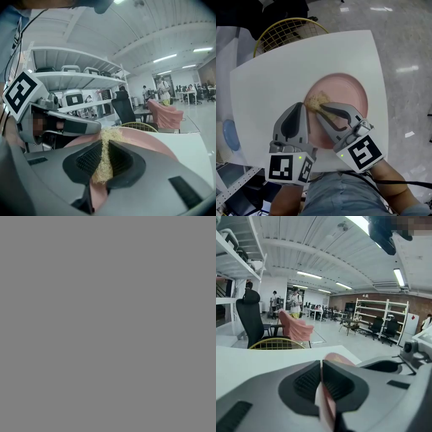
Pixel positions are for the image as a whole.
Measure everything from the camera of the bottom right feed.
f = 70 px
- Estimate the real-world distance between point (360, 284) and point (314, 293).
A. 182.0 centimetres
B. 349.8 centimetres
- B. 349.8 centimetres
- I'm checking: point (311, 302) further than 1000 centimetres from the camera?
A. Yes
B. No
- B. No
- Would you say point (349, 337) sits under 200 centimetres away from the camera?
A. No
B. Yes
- A. No
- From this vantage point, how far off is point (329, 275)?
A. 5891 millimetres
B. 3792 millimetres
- B. 3792 millimetres
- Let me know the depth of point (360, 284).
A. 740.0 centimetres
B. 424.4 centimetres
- B. 424.4 centimetres
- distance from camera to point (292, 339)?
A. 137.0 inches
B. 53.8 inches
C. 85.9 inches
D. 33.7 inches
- B. 53.8 inches
